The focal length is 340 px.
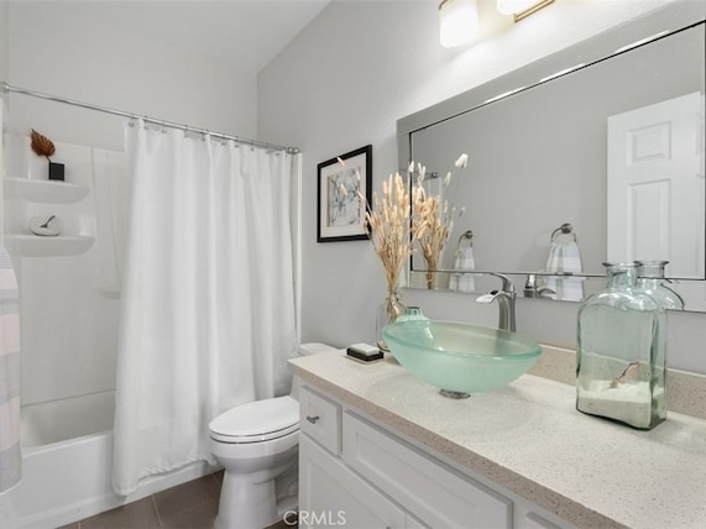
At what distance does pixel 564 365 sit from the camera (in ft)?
3.40

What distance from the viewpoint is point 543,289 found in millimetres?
1119

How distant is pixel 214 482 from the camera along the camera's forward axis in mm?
1841

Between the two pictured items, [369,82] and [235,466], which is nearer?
[235,466]

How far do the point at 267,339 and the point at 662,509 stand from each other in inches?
70.0

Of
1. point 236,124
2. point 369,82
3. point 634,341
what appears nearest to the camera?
point 634,341

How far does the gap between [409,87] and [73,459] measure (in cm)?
228

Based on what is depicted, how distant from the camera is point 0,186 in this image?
58.9 inches

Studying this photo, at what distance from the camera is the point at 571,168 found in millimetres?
1057

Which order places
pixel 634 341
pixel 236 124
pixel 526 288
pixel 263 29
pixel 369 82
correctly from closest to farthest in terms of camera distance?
pixel 634 341
pixel 526 288
pixel 369 82
pixel 263 29
pixel 236 124

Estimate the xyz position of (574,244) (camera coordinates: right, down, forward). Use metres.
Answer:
(0.66, -0.06, 1.05)

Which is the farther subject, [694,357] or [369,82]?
[369,82]

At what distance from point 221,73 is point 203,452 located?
2.62 meters

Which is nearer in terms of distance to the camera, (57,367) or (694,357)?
(694,357)

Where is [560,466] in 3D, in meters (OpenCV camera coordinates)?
(0.36, 0.35, 0.61)

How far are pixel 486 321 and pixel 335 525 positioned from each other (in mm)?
820

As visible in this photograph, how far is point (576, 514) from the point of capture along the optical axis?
0.52 meters

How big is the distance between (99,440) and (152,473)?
32 cm

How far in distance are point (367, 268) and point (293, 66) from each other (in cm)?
156

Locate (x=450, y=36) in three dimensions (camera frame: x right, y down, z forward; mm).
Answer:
(355, -836, 1276)

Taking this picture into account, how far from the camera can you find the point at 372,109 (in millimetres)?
1720

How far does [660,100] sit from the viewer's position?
0.90 metres

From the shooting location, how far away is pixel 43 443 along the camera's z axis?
1.87 m
